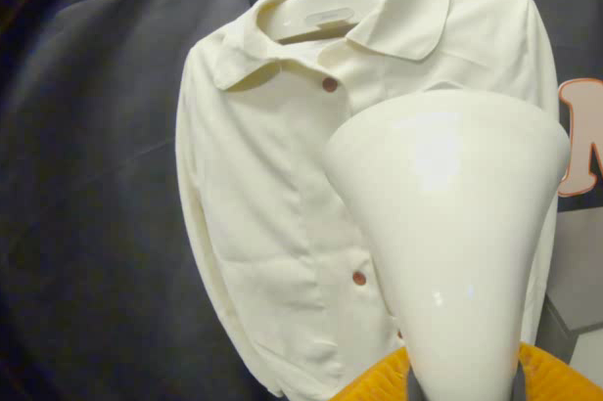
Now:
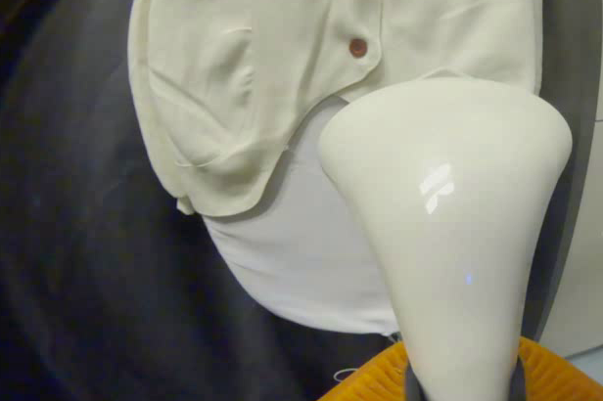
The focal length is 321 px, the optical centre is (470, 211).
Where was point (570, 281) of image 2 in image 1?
out of view
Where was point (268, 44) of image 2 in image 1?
[354, 359]
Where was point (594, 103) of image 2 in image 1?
hidden
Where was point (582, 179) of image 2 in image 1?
out of view
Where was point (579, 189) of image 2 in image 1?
out of view
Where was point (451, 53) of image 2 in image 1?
hidden
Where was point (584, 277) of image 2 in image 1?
out of view
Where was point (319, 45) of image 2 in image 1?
hidden
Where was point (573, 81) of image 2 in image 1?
hidden
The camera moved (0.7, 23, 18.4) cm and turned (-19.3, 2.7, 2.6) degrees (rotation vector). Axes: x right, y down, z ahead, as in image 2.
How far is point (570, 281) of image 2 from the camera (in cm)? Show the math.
In image 1: out of view, so can't triangulate
Estimated depth ≈ 44.1 cm
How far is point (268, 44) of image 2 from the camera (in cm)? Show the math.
In image 1: (354, 359)
Lens distortion: too large to triangulate
Estimated depth ≈ 17.2 cm
